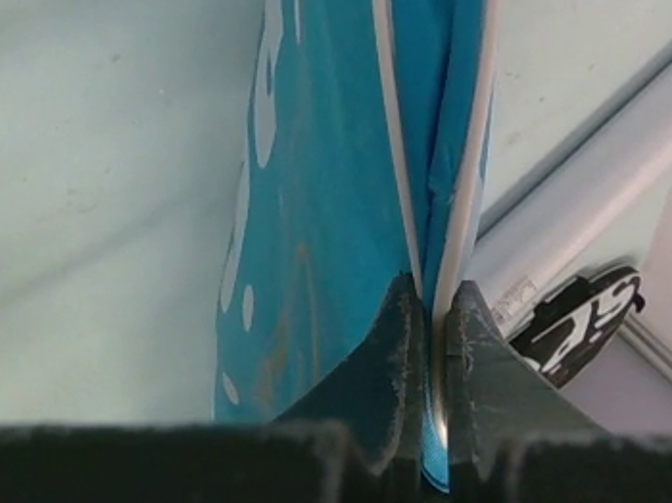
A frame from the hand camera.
The distance between the lens and the spot at pixel (164, 187) is 377 mm.
Ranking the spot at pixel (653, 367) and the spot at pixel (148, 292) by depth, the farther comes out as the spot at pixel (653, 367).
Between the spot at pixel (363, 363) and the spot at pixel (653, 45), the more distant from the lens is the spot at pixel (653, 45).
Between the spot at pixel (590, 71) and the spot at pixel (406, 450), the one closer to the camera is the spot at pixel (406, 450).
